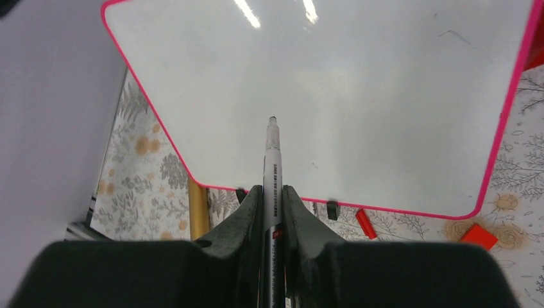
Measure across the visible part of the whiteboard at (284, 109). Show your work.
Actual size ≈ 41.0 cm
Edges: (154, 109), (509, 109)
Size in the image = 509 − 154 = 355 px
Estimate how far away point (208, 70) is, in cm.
32.4
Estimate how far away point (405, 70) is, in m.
0.243
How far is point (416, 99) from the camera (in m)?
0.256
